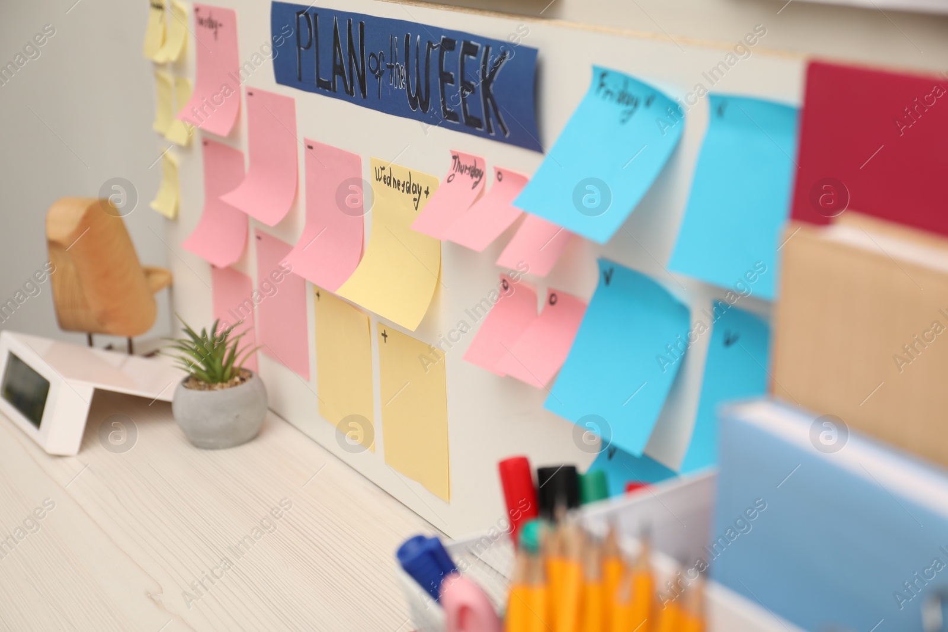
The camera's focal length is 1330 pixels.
The overall length of the gray cement pot works out to 0.051 meters.
Taking its longest dimension, the yellow sticky note at (413, 408) measures about 0.083 meters.
Based on the photo, the length of the blue sticky note at (739, 195) is estimated at 0.071 meters.
A straight line from the gray cement pot at (221, 413) to the yellow sticky note at (413, 408) would be 0.130 meters long.
Out of the yellow sticky note at (413, 408) and the red marker cap at (518, 492), closest to the camera is the red marker cap.
